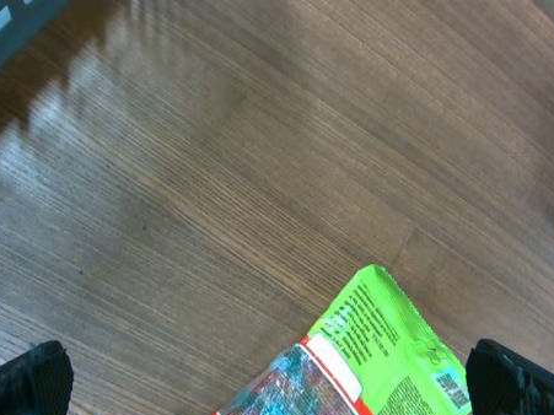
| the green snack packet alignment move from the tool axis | 61 millimeters to the right, then 136 millimeters down |
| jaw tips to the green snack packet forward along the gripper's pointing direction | 114 millimeters |
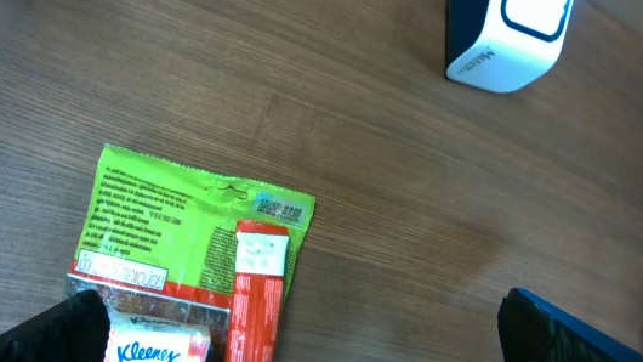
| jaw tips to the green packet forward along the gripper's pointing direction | 115 millimeters |
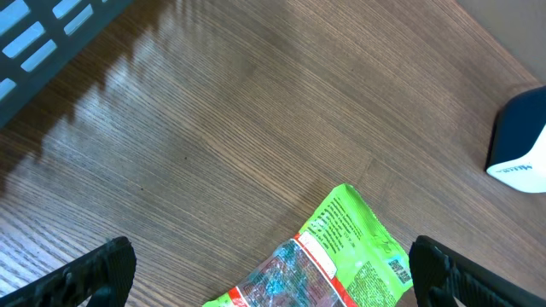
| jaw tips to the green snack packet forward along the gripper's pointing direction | 114 millimeters |
